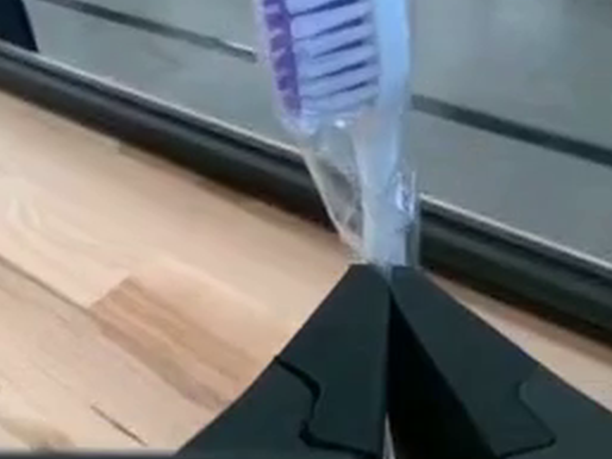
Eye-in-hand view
For point [251, 13] and point [503, 129], whose distance to the camera is larger?
point [251, 13]
How far does the camera sit from point [444, 101]?
2.15 m
How far into the scene is point [196, 67], counting from the camera?
2.40 m
Tell me if point [382, 63] is beyond 0.2 m from the camera. Yes or no?
no
Distance from point [482, 165] to point [196, 67]?
0.99 m
